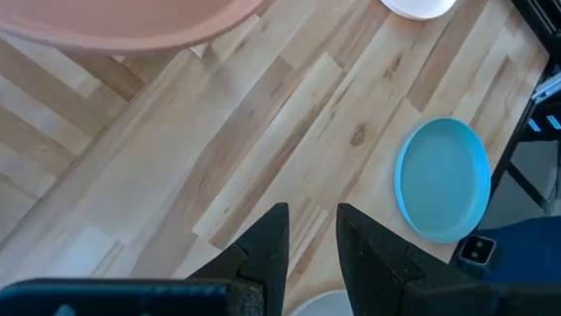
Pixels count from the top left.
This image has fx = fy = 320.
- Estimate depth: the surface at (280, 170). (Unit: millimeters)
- 395 mm
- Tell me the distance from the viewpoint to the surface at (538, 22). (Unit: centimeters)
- 57.1 cm
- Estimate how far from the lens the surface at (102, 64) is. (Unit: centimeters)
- 17.8 cm
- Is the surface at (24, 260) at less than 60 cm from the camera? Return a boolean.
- True
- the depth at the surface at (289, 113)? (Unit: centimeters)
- 40.2 cm
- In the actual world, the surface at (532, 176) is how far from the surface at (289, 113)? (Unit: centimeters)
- 222.7 cm
